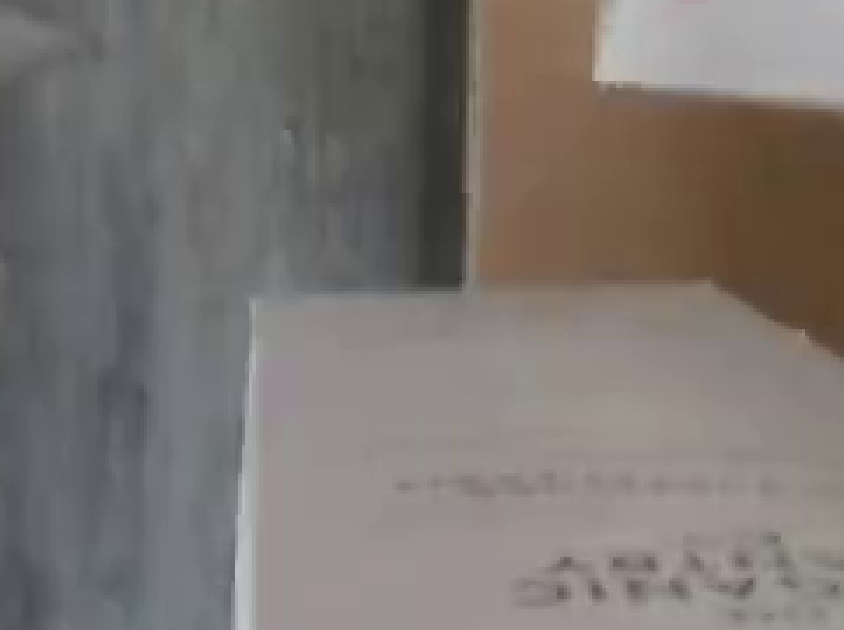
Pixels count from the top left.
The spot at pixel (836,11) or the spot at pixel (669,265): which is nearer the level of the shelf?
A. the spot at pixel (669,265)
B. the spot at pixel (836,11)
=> A
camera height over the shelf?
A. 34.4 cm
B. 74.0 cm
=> A
